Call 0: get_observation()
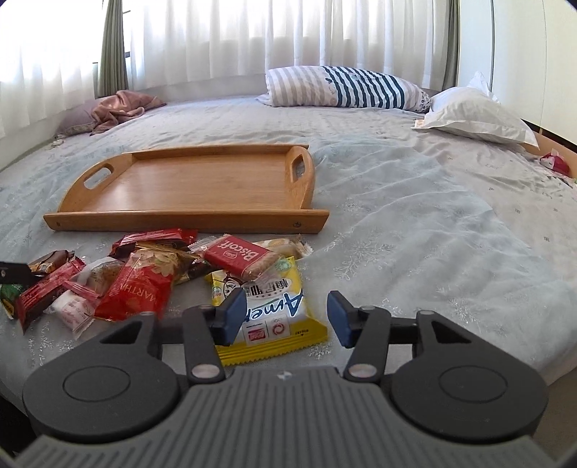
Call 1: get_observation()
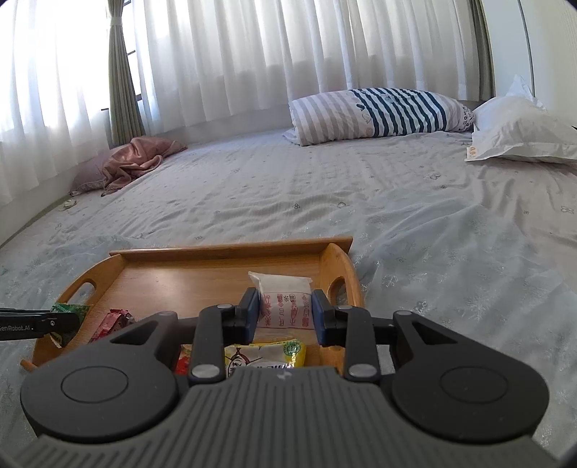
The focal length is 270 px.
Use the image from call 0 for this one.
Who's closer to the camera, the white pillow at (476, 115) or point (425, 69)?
white pillow at (476, 115)
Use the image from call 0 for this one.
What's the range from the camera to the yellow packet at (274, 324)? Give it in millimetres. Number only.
160
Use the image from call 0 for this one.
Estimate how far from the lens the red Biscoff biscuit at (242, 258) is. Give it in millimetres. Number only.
202
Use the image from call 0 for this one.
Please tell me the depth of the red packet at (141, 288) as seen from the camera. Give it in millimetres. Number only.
160
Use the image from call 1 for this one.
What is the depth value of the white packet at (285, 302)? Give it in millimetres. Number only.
135
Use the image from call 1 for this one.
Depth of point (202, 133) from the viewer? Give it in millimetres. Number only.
1567
